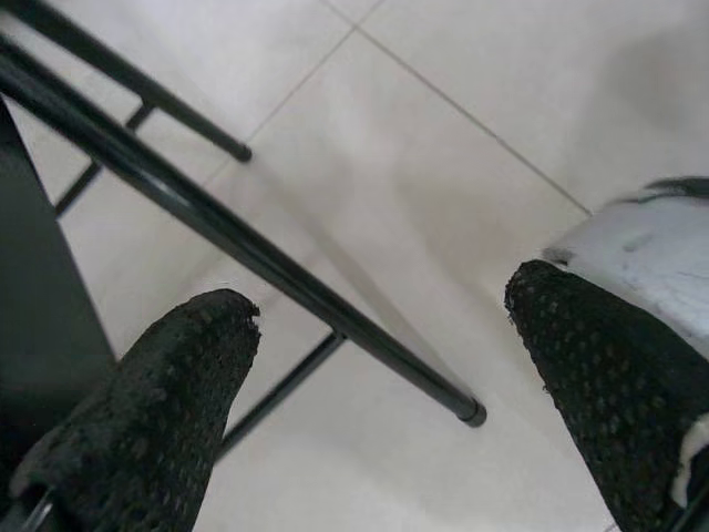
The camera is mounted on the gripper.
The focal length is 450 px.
The range from the camera to the surface at x=392, y=472 is 43.0 cm.
The image puts the surface at x=417, y=224 at a depth of 46.7 cm.
Relative to the camera, the surface at x=186, y=320 sits at a depth of 8.0 cm.
A string stretched from the surface at x=473, y=468 to the surface at x=607, y=471 would measure 37.3 cm.
The distance from the camera to the surface at x=374, y=421 is 44.4 cm.
Measured from the camera, the farther of the surface at x=607, y=471 and the surface at x=378, y=163 is the surface at x=378, y=163.
